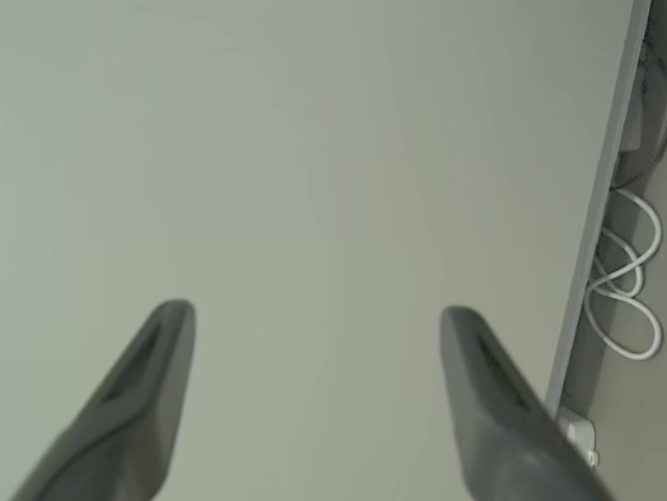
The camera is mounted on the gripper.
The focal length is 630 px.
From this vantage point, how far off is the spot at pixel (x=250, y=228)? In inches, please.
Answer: Approx. 26.9 in
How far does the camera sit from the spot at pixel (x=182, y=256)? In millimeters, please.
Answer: Approx. 685 mm
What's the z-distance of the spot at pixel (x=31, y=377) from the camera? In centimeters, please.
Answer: Approx. 70.9 cm
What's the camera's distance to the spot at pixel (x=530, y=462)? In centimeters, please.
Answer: Approx. 7.2 cm
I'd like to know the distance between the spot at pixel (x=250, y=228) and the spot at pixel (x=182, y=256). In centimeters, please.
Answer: Approx. 8.1 cm
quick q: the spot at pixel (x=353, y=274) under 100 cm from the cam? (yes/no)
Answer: Yes
